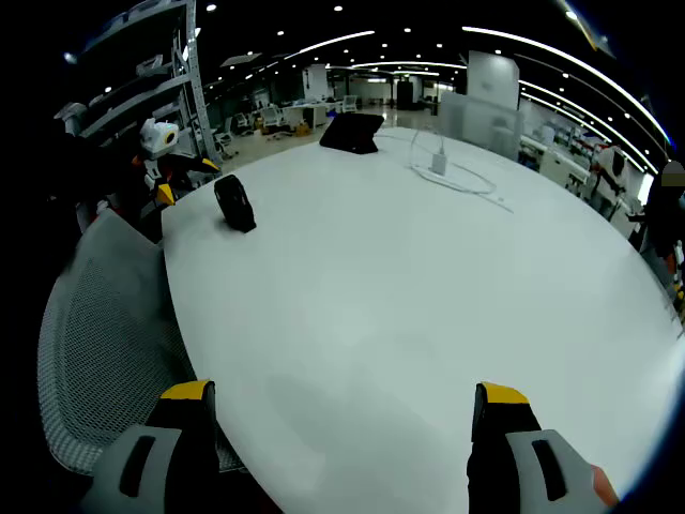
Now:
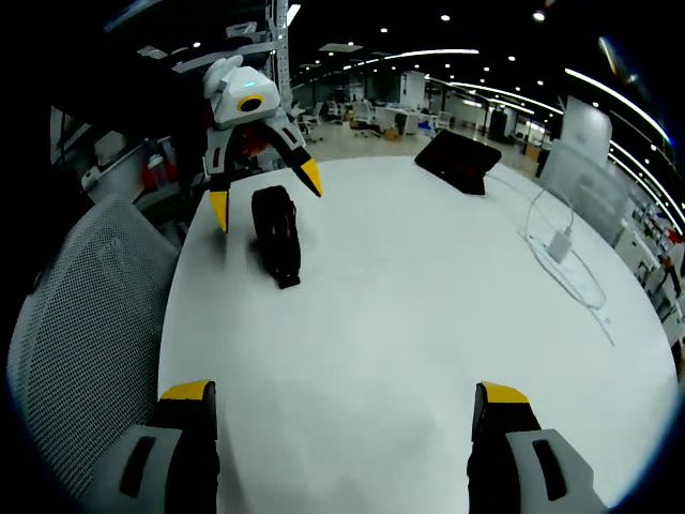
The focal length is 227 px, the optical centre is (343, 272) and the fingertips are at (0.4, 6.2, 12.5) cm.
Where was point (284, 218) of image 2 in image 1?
[239, 191]
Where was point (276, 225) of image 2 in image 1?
[235, 195]
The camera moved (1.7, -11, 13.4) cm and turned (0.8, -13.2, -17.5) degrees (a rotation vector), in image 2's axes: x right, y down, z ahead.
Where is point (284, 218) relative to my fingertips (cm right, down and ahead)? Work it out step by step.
In image 1: (239, 191)
Lens distortion: too large to triangulate
Estimated depth ≈ 23.6 cm
Right of the camera ≈ -6.5 cm
Down from the camera ≈ -5.8 cm
Offset = (right, down, depth) − fingertips = (-6.5, -5.8, 23.6) − (0.4, 6.2, 12.5) = (-6.9, -12.0, 11.1) cm
Between the fingers? no
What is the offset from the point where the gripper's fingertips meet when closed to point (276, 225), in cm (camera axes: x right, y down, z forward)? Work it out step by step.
In image 1: (235, 195)
Lens distortion: too large to triangulate
Estimated depth ≈ 23.5 cm
Right of the camera ≈ -7.3 cm
Down from the camera ≈ -5.1 cm
Offset = (right, down, depth) − fingertips = (-7.3, -5.1, 23.5) − (0.4, 6.2, 12.5) = (-7.7, -11.3, 11.0) cm
Between the fingers? no
